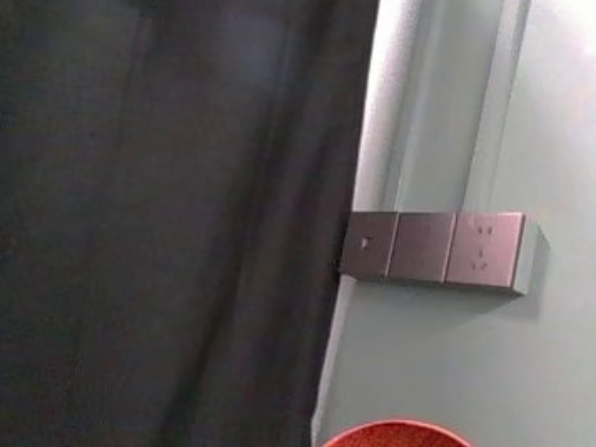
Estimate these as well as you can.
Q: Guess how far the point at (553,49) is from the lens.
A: about 77.1 cm
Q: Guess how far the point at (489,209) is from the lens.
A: about 77.5 cm
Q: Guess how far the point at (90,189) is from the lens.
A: about 77.3 cm
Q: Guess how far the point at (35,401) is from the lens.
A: about 74.4 cm
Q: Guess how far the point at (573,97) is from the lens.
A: about 73.3 cm
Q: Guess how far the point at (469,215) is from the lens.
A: about 73.9 cm
